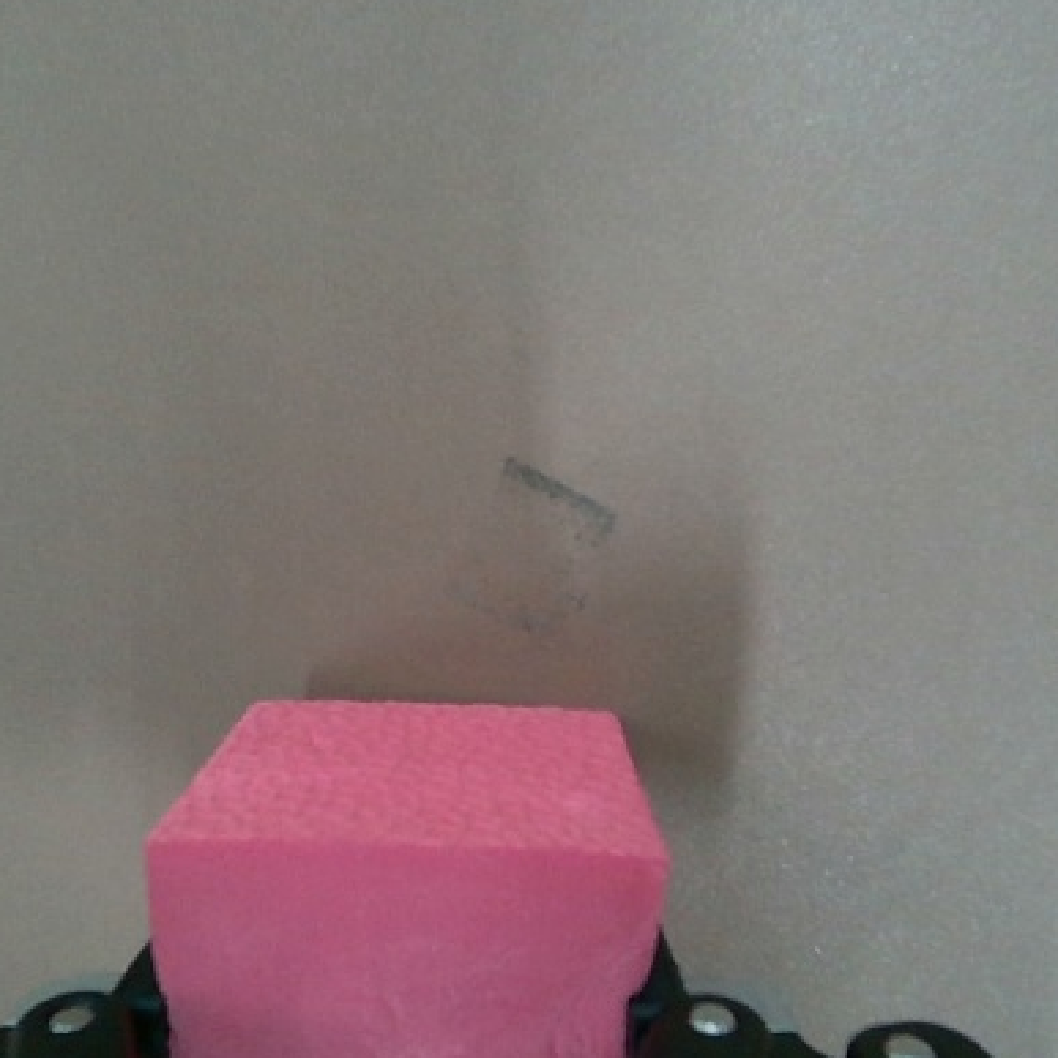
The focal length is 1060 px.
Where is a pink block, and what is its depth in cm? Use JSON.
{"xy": [405, 898], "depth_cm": 11.9}
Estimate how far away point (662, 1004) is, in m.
0.12
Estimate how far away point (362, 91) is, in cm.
16.5
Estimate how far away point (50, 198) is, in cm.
17.3
